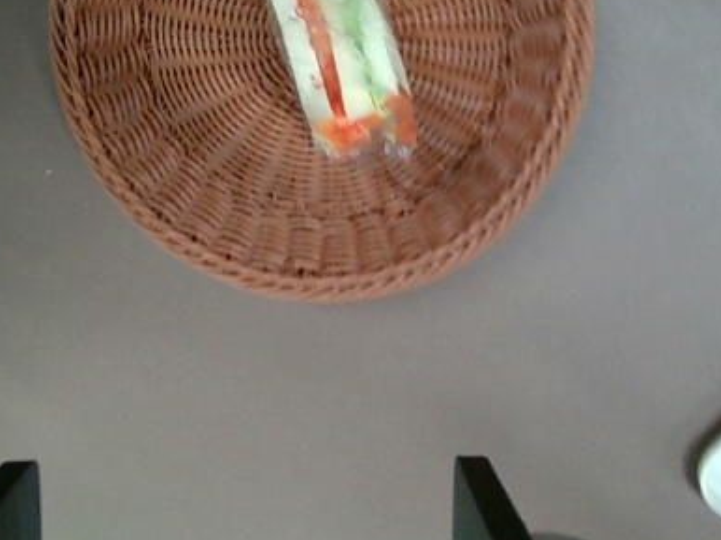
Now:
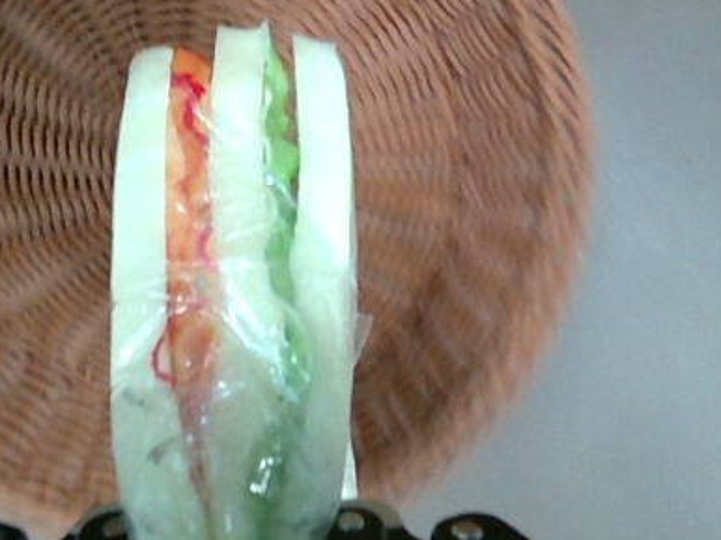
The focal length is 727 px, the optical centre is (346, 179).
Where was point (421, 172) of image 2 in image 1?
[476, 13]
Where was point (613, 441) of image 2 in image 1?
[650, 186]
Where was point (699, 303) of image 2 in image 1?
[697, 72]
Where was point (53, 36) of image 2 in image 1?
out of view
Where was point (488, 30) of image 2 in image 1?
out of view
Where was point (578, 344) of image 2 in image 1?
[611, 119]
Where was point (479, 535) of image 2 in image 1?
on the gripper
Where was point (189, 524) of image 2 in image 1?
moved
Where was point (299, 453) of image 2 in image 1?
moved
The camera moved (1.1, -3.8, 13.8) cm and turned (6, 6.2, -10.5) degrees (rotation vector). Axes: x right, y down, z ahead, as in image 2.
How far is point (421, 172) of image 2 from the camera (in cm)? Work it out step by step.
Same point in image 1: (476, 13)
Lens distortion: small
Without the rotation = (476, 13) rotated by (-6, -6.2, 10.5) degrees = (415, 111)
Disparity in y = 111 - 172 = -61 px
Pixels from centre = 111 - 179 = -68 px
Depth = (focal length · move down - pixels from centre · move ahead) / disparity = (727 · (-3.8) - (-68) · 13.8) / (-61) = (-2762.6 - (-938.4)) / (-61) = -1824.2 / (-61) = 29.9 cm
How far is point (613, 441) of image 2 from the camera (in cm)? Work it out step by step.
Same point in image 1: (650, 186)
Lens distortion: small
Without the rotation = (650, 186) rotated by (-6, -6.2, 10.5) degrees = (551, 307)
Disparity in y = 307 - 441 = -134 px
Pixels from centre = 307 - 179 = 128 px
Depth = (focal length · move down - pixels from centre · move ahead) / disparity = (727 · (-3.8) - 128 · 13.8) / (-134) = (-2762.6 - 1766.4) / (-134) = -4529 / (-134) = 33.8 cm
